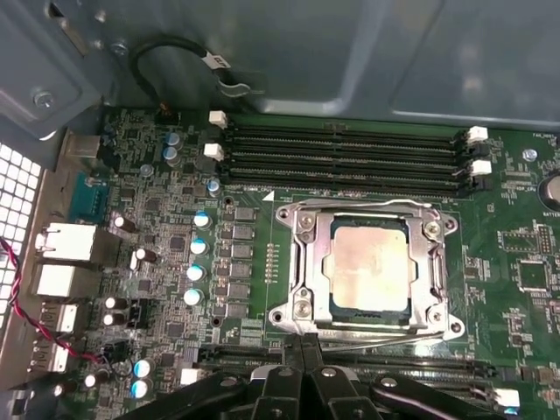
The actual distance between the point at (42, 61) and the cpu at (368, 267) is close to 17 centimetres.
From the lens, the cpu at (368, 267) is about 18 centimetres away.
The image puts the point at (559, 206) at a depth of 19 centimetres.
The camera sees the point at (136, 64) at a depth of 17 centimetres.
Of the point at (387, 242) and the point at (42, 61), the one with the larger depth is the point at (387, 242).
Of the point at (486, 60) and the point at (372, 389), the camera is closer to the point at (372, 389).
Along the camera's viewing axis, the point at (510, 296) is 19 centimetres out.
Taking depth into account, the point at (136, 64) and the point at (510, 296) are 23 centimetres apart.
